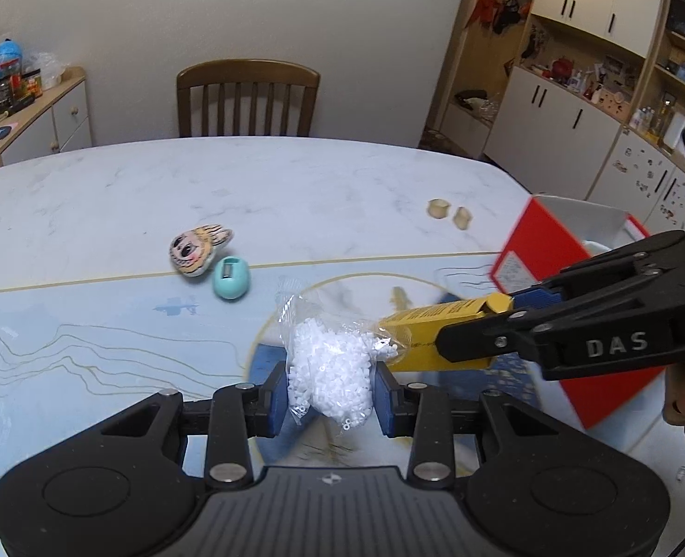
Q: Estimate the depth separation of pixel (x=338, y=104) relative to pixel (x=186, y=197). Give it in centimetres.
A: Approx. 80.2 centimeters.
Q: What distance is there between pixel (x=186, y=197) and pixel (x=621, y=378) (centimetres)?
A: Approx. 47.8 centimeters.
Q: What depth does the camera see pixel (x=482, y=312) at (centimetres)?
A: Approx. 15.6 centimeters.
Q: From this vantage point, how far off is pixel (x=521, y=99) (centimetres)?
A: Approx. 202.9 centimeters.
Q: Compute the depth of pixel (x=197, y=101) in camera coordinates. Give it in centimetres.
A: Approx. 93.2 centimeters.
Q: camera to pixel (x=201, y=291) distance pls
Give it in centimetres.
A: Approx. 27.9 centimeters.
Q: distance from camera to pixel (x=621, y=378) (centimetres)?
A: Approx. 21.1 centimeters.
